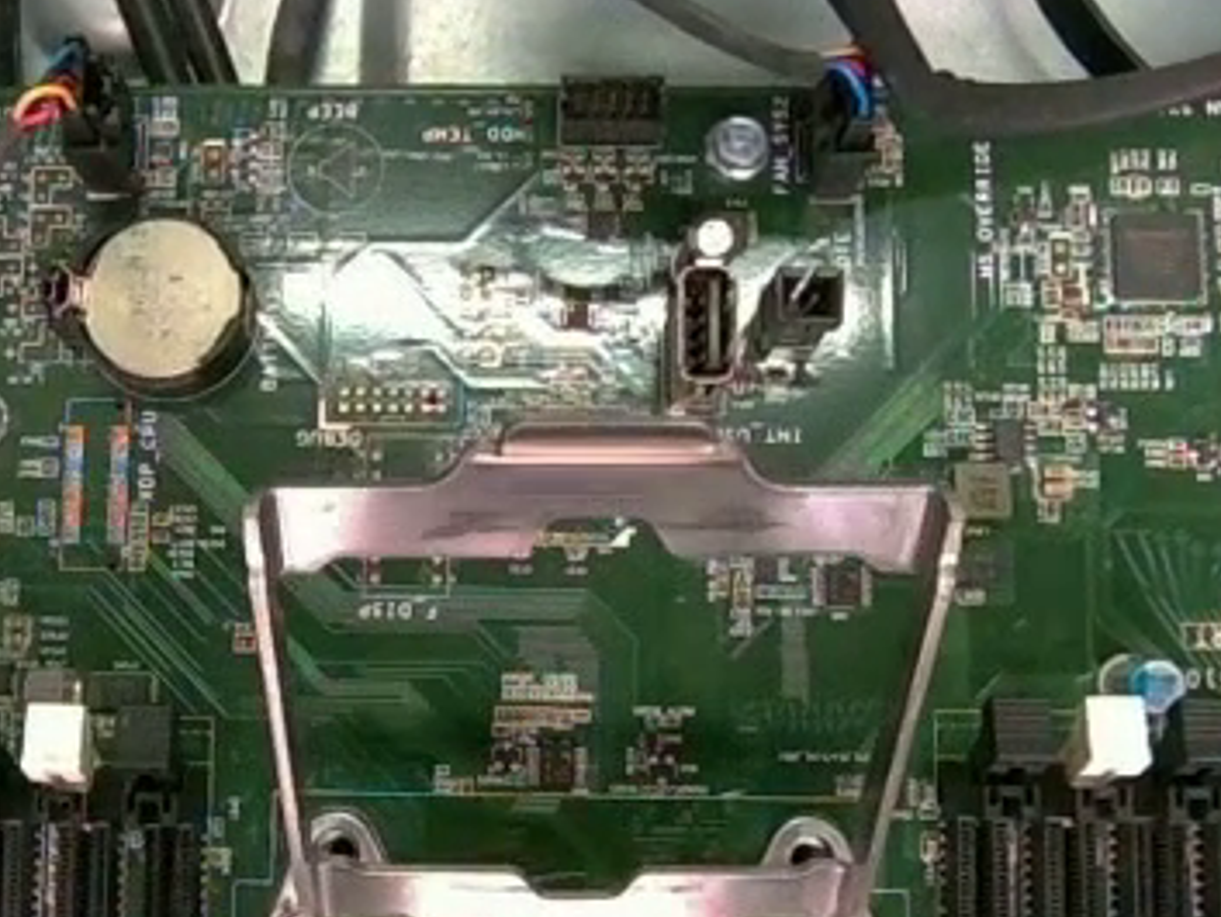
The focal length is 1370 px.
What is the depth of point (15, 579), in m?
0.17
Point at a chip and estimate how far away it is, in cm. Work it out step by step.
Location: (1157, 247)
Endpoints: (1108, 257), (1201, 257)
Size in the image = 1201 − 1108 = 93 px
Real size ≈ 1.1 cm
Depth = focal length × real size / size in the image = 1370 × 1.1 / 93 = 16.2 cm
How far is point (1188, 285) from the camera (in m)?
0.17
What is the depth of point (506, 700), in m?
0.17
